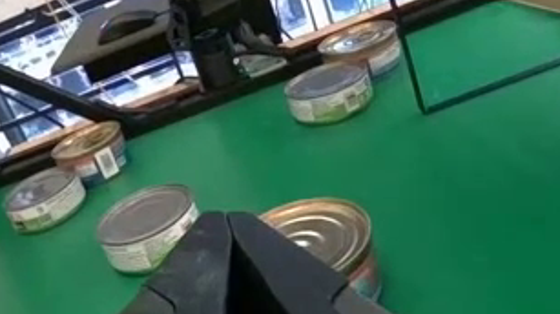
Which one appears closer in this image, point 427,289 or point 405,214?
point 427,289

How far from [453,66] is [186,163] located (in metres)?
0.287

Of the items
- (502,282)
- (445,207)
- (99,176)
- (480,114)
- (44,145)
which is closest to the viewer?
(502,282)

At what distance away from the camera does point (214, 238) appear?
0.092m

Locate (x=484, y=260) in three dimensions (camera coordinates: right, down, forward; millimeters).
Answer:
(114, 58, 366)

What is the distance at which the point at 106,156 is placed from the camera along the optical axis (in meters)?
0.648

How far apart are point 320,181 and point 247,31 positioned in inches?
16.14

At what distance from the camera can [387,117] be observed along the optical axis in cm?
57.2

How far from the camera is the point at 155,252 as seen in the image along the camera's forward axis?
44.7 centimetres

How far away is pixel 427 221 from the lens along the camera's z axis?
41.4 cm

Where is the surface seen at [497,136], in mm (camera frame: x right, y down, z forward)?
(161, -17, 484)

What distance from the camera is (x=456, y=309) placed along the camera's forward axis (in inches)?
13.30

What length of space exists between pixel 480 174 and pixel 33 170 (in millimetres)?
575

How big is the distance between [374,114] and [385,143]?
6.7 cm

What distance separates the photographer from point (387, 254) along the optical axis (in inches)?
15.53

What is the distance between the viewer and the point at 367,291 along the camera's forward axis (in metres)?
0.351

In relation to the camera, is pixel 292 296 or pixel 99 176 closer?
pixel 292 296

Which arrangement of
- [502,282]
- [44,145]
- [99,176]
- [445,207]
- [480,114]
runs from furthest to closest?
1. [44,145]
2. [99,176]
3. [480,114]
4. [445,207]
5. [502,282]

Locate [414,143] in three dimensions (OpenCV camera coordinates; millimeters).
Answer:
(107, -12, 514)

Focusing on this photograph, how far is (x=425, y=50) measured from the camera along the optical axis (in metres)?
0.700

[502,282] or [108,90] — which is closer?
[502,282]

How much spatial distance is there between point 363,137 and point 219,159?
5.83 inches

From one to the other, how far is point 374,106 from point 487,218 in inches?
8.85
